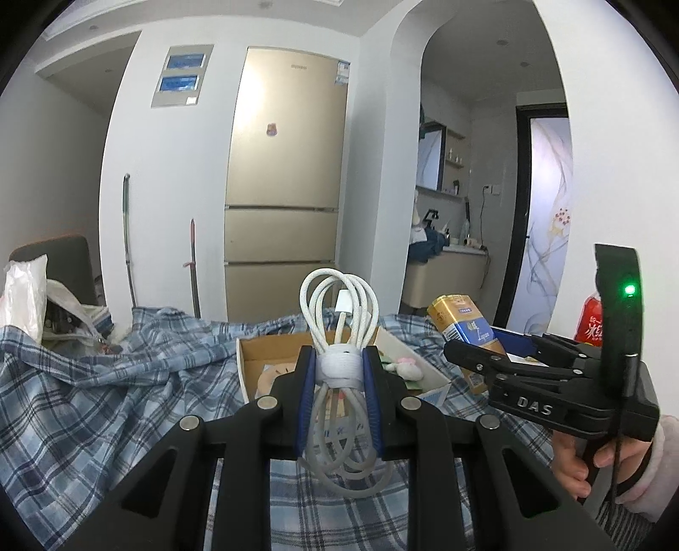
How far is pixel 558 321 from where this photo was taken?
1.700ft

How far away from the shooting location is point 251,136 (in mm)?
941

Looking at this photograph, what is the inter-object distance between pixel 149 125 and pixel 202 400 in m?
1.725

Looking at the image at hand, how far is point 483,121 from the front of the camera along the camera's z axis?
1.785 meters

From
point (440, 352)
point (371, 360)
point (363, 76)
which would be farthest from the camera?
point (363, 76)

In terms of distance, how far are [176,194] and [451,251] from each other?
177.5 cm

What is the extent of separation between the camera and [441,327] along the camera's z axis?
198mm

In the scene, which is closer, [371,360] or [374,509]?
[371,360]

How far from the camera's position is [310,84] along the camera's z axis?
0.945 m

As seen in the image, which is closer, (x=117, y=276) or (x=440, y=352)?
(x=440, y=352)

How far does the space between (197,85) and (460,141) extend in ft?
7.052

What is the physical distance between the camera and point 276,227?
111.0cm

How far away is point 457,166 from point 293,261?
177.6 centimetres

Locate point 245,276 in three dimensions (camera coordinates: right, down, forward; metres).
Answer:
(-0.423, -0.045, 1.116)

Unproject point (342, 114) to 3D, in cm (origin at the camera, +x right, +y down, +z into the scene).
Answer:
(1.3, -81.9, 105.1)

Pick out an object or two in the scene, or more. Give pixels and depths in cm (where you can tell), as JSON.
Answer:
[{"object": "box", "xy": [246, 360]}, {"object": "white plastic bag", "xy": [25, 283]}, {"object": "coiled white cable", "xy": [340, 322]}, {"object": "small white plush", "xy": [407, 366], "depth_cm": 32.5}, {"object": "red bottle", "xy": [591, 322]}, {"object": "fridge", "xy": [284, 203], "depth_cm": 109.1}]

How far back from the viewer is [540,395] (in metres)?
0.098

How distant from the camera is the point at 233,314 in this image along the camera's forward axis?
114.5 cm
